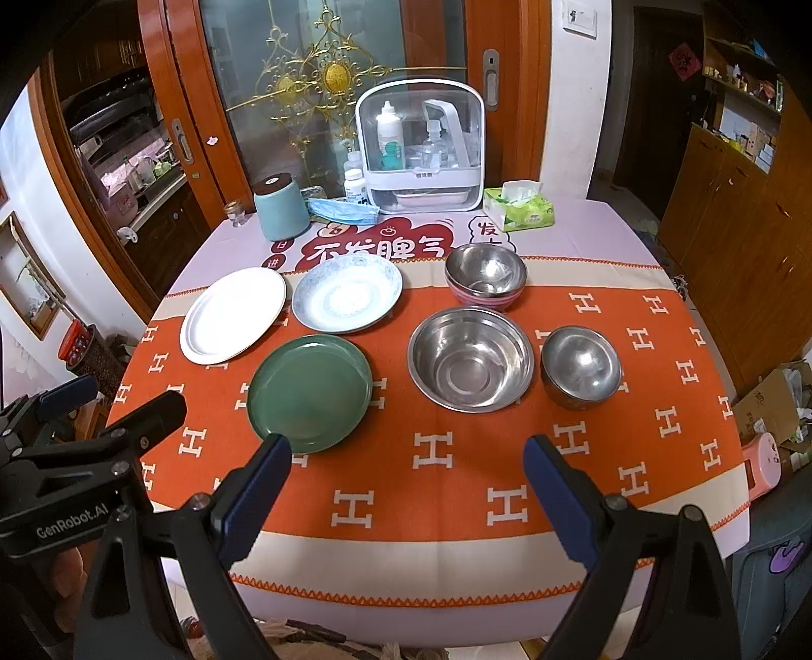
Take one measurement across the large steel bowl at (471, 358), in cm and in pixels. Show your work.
Actual size ~ 15.2 cm
Opposite edges: (407, 359), (534, 359)
Size in pixels = 534 - 407 = 127 px
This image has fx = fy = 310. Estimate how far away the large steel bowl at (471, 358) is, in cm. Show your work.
Distance = focal length * actual size / size in pixels = 310 * 15.2 / 127 = 37.1 cm
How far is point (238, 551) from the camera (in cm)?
6.8
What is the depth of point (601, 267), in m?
0.513
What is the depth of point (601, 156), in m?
2.284
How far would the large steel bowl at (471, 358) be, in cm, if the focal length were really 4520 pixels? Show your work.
Distance = focal length * actual size / size in pixels = 4520 * 15.2 / 127 = 541.0 cm
